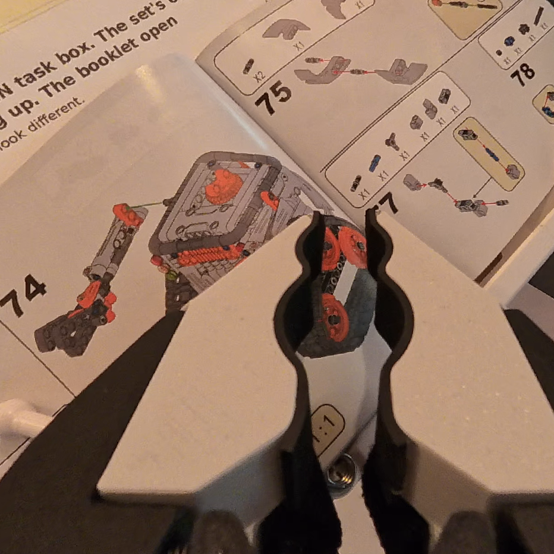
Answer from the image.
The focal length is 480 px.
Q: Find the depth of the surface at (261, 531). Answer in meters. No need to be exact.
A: about 0.15 m
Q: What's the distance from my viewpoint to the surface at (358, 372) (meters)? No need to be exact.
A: about 0.14 m
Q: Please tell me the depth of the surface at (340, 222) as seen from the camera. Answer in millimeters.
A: about 158 mm
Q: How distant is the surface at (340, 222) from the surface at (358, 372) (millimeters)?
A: about 50 mm
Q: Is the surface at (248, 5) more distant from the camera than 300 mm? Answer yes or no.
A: no
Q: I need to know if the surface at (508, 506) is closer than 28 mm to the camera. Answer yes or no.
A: no
